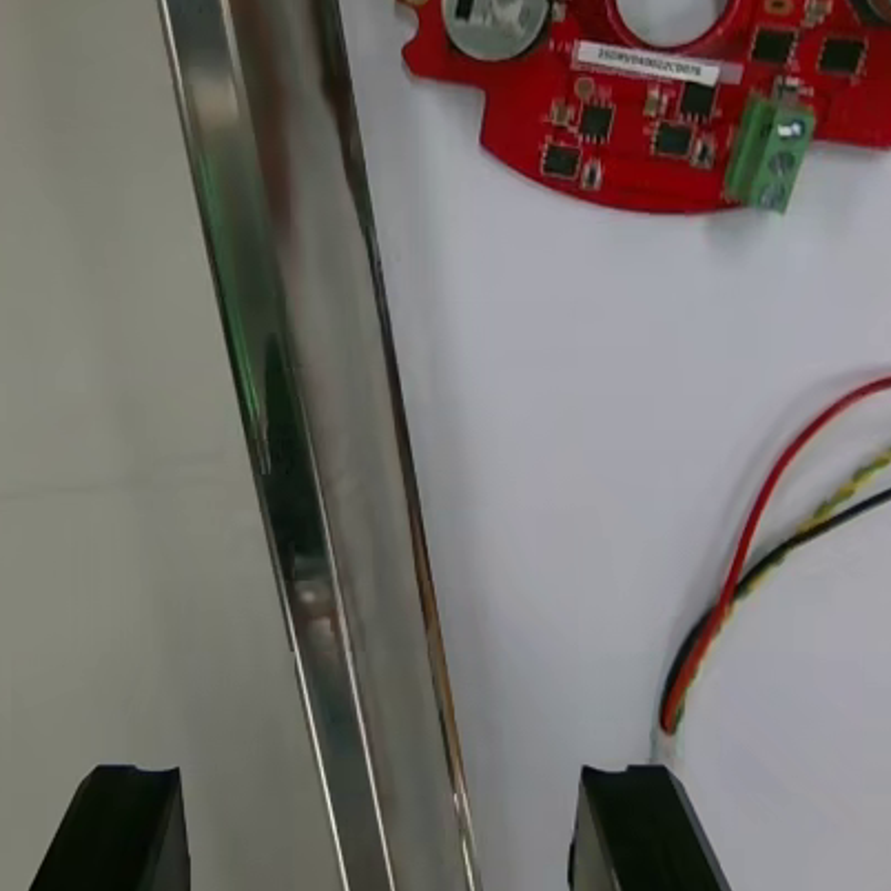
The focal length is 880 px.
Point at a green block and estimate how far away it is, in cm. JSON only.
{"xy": [767, 154], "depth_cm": 14.2}
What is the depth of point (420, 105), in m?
0.16
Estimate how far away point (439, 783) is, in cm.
19.2
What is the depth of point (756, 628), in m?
0.17
